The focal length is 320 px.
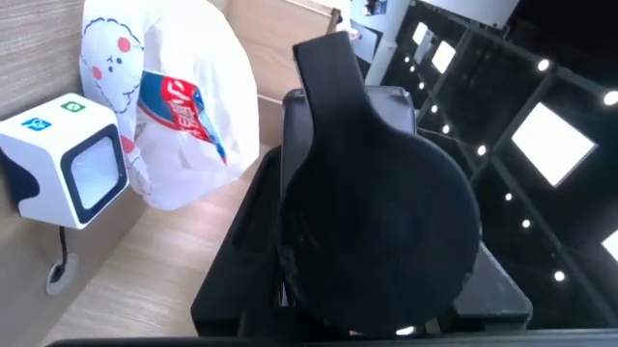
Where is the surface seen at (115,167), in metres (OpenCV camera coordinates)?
(-0.223, -0.006, 0.366)

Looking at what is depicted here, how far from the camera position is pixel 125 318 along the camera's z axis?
1.567 ft

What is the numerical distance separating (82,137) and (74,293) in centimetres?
30.2

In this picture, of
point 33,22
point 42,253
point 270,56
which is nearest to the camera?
point 33,22

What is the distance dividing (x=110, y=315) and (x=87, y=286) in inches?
2.52

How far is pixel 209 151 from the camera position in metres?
0.476

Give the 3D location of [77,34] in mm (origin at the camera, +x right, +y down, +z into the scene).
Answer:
(-245, -149, 334)

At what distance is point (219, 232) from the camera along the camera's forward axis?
664mm

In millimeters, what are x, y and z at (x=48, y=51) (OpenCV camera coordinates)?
(-250, -118, 302)

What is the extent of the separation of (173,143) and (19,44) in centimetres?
21.0

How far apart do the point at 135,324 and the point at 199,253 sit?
16.2cm

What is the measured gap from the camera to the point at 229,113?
1.486 feet

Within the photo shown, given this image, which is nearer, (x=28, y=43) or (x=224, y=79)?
(x=28, y=43)

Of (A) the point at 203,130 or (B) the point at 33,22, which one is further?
(A) the point at 203,130

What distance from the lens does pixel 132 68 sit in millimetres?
332

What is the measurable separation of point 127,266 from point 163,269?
5.8 centimetres

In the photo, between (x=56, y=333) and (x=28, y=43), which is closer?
(x=28, y=43)

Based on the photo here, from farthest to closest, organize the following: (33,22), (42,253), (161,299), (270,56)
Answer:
(270,56) → (161,299) → (42,253) → (33,22)

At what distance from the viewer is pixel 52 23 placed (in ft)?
0.975

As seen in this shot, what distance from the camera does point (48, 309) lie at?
42.2 cm

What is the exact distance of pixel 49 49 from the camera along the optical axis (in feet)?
0.995

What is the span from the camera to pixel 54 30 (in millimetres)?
302

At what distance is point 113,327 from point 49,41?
0.395 m
